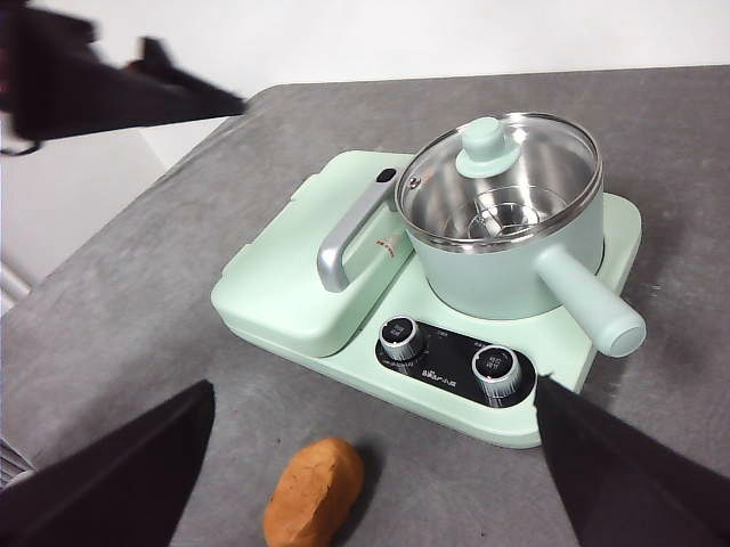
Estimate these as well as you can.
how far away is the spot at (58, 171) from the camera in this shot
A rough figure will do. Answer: Depth: 137 cm.
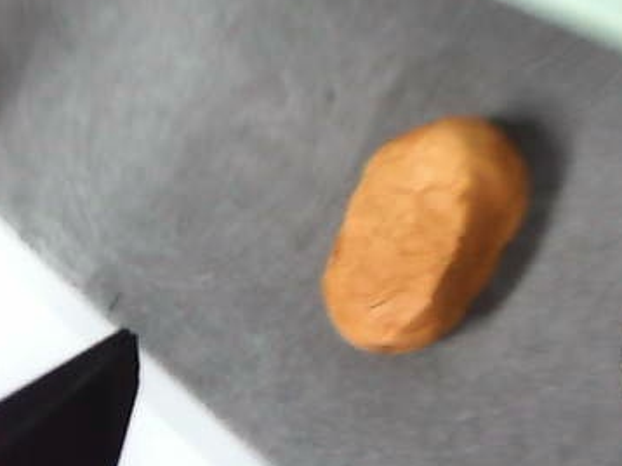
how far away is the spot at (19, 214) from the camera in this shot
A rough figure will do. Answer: Depth: 42 cm.
